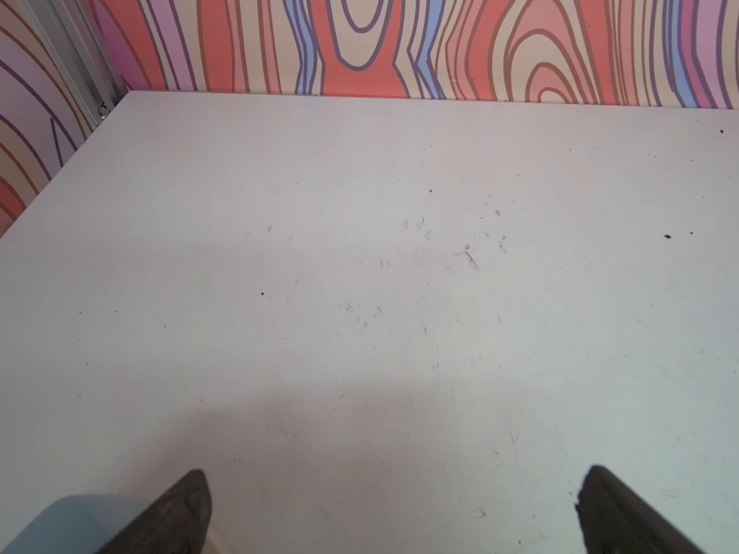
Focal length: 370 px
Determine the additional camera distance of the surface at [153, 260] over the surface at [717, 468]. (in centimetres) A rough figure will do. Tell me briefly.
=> By about 9 centimeters.
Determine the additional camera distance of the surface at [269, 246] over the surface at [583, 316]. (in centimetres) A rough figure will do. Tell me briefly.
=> By about 4 centimeters.
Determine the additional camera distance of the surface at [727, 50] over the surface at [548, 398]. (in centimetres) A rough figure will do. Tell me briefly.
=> By about 19 centimeters.
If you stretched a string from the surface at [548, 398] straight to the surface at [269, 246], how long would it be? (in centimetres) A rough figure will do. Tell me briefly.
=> Roughly 19 centimeters in a straight line.
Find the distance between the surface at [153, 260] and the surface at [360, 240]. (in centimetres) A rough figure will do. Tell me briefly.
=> Close to 13 centimeters.
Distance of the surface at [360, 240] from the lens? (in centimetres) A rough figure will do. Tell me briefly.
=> That's 25 centimeters.
